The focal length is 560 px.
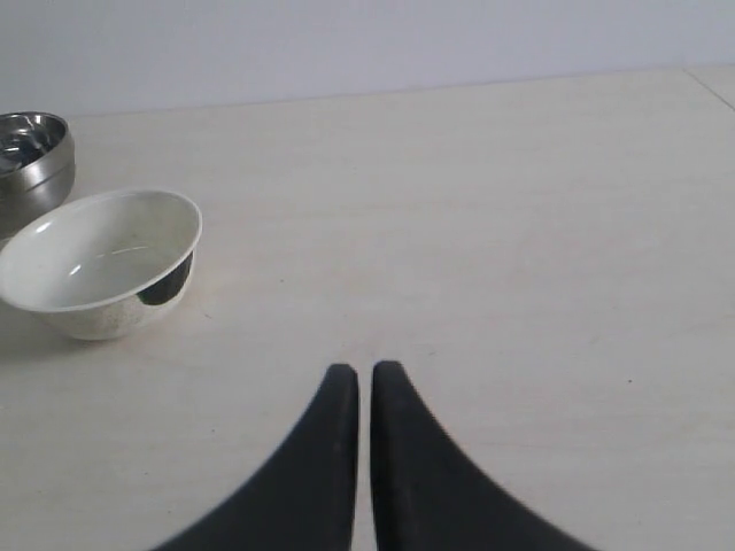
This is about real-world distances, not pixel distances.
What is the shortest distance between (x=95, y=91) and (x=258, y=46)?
7.62 inches

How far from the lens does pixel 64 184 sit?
48.1 centimetres

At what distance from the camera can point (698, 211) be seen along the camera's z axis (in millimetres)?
443

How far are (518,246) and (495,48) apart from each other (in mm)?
319

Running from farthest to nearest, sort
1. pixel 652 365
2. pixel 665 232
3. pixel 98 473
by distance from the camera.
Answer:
pixel 665 232
pixel 652 365
pixel 98 473

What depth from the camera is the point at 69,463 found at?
300mm

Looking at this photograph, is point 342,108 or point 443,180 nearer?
point 443,180

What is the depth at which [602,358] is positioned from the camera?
1.092ft

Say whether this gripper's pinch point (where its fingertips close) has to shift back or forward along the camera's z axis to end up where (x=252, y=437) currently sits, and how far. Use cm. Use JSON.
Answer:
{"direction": "forward", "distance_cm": 18.5}

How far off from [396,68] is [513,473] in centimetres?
49.2

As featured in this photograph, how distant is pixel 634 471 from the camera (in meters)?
0.276

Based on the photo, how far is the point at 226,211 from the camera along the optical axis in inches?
19.08

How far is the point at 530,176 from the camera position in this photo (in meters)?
0.499

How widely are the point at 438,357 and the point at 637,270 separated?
0.528ft

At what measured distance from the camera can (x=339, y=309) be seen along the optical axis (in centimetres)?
38.0

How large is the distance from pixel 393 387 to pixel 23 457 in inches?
11.35

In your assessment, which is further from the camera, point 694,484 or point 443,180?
point 443,180

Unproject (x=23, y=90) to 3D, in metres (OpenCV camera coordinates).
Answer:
(-0.383, -0.182, 0.639)

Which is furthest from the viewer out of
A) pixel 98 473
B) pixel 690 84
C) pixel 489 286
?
pixel 690 84

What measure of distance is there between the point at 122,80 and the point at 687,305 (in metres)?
0.597

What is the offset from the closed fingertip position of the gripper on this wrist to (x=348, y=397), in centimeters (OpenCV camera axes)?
(-0.2, -0.7, -2.1)

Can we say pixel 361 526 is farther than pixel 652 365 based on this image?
No

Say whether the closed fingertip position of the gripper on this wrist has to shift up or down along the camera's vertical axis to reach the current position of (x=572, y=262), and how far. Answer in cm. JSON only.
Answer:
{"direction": "up", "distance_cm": 2.5}

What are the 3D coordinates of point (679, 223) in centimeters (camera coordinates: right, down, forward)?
(23.7, -2.2, 43.2)

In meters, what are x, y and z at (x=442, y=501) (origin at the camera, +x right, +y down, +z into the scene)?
(0.009, 0.030, 0.069)

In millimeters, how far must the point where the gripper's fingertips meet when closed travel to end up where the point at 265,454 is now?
198

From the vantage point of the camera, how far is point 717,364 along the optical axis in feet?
1.066
